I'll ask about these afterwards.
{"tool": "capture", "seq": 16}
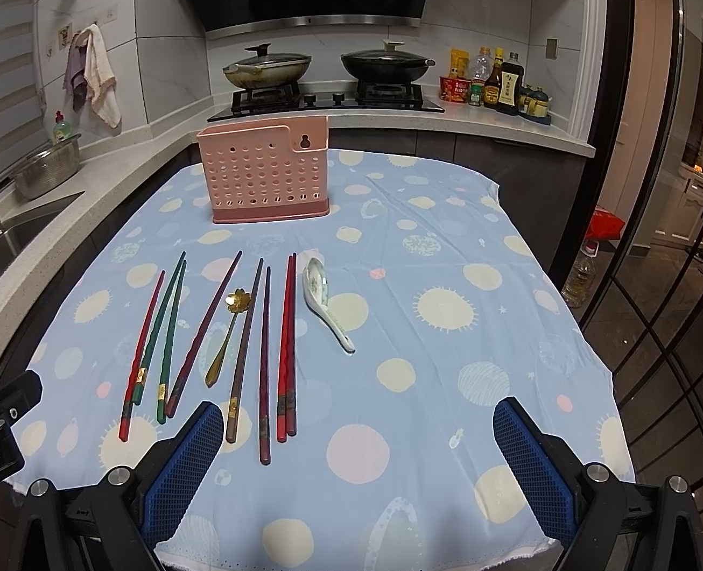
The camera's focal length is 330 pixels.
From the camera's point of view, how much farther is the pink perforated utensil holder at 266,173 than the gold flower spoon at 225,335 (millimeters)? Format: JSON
{"result_mm": 131}
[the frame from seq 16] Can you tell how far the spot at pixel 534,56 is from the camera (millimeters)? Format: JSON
{"result_mm": 1074}
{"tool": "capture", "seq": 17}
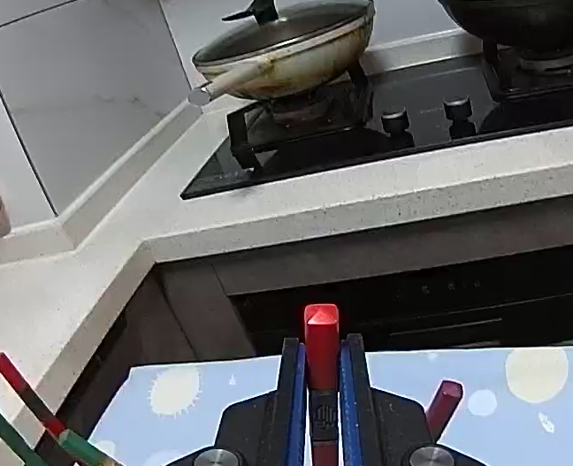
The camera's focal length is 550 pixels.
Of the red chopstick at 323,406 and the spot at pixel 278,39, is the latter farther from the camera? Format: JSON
{"result": true}
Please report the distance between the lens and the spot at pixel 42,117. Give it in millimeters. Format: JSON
{"result_mm": 774}
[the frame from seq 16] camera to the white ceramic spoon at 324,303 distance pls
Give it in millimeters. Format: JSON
{"result_mm": 347}
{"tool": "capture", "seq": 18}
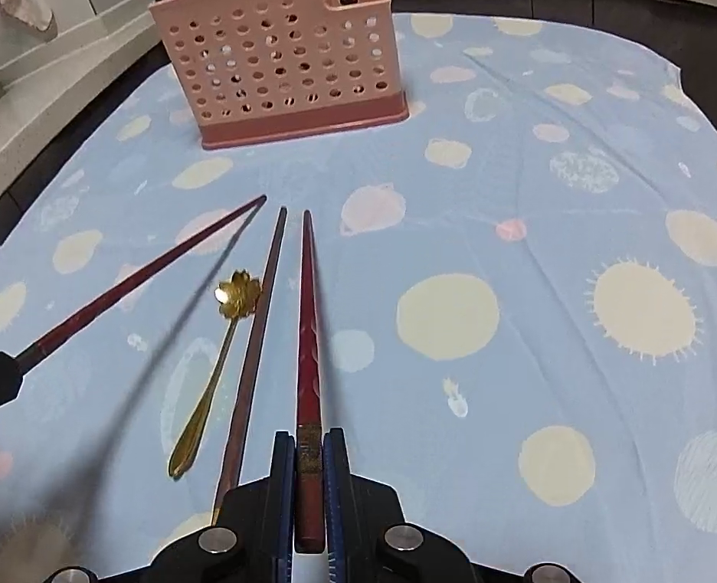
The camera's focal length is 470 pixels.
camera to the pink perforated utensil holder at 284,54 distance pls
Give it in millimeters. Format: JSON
{"result_mm": 332}
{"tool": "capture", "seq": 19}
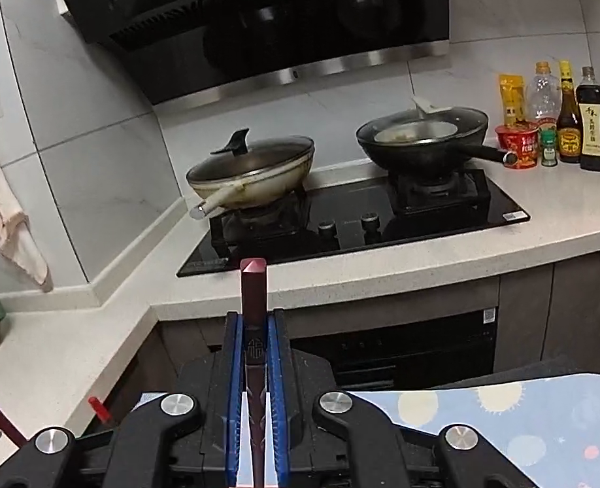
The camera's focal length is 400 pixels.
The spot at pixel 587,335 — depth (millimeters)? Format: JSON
{"result_mm": 721}
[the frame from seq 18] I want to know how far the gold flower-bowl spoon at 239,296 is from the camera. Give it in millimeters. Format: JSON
{"result_mm": 250}
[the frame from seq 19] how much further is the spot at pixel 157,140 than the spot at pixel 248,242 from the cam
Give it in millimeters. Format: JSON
{"result_mm": 238}
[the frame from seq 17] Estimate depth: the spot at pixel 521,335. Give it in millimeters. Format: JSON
{"result_mm": 716}
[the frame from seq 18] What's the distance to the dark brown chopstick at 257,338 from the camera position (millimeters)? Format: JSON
{"result_mm": 240}
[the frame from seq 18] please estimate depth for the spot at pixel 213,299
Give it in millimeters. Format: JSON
{"result_mm": 265}
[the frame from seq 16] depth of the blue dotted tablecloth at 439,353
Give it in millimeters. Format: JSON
{"result_mm": 295}
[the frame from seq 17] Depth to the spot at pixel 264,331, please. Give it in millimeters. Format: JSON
{"result_mm": 821}
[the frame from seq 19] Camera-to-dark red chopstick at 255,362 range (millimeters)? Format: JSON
{"result_mm": 113}
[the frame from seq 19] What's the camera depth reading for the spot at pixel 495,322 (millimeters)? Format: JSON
{"result_mm": 725}
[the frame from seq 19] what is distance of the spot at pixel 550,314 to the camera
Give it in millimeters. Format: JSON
{"result_mm": 706}
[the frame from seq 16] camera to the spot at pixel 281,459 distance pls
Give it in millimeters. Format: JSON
{"result_mm": 218}
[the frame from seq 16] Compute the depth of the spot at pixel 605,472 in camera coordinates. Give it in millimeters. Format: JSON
{"result_mm": 58}
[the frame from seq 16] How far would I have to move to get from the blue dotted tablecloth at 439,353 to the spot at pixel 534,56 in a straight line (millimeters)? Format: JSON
{"result_mm": 1544}
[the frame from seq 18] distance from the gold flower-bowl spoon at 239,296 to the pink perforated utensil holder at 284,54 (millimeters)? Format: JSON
{"result_mm": 203}
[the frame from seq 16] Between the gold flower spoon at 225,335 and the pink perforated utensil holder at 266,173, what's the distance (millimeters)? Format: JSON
{"result_mm": 245}
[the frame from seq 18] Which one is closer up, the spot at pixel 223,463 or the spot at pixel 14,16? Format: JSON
{"result": "spot at pixel 223,463"}
